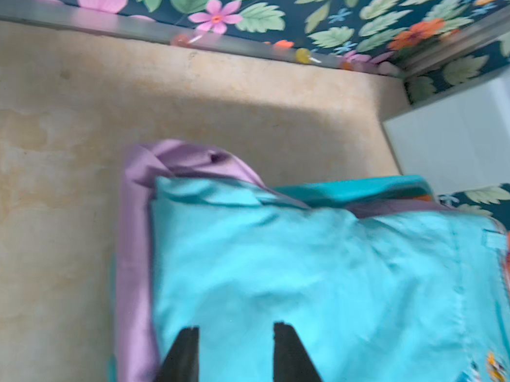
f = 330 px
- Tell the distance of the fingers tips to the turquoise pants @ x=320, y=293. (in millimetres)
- ~107 mm
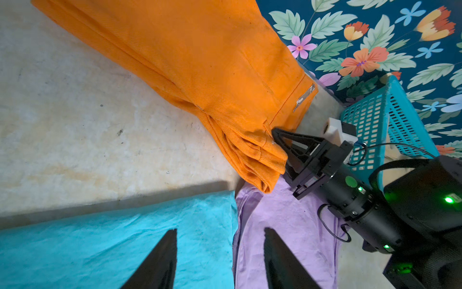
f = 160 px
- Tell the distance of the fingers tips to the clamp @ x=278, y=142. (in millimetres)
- ~181 mm
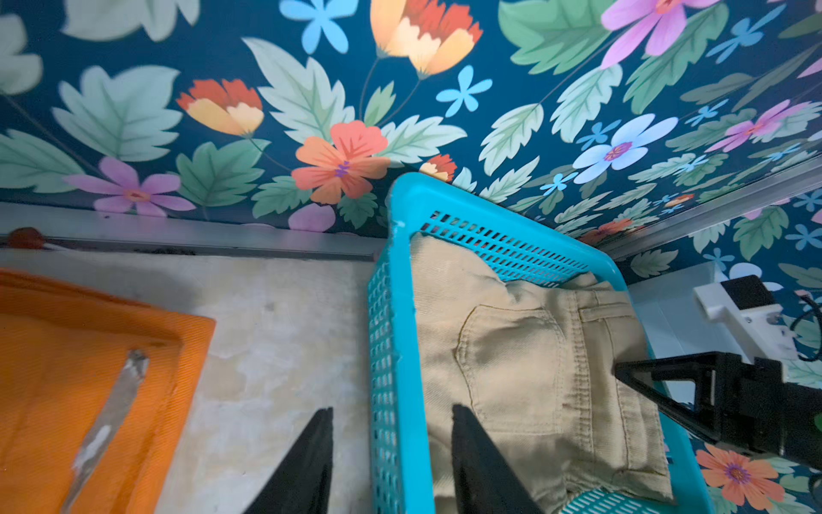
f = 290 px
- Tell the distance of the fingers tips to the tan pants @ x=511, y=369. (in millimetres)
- ~213 mm
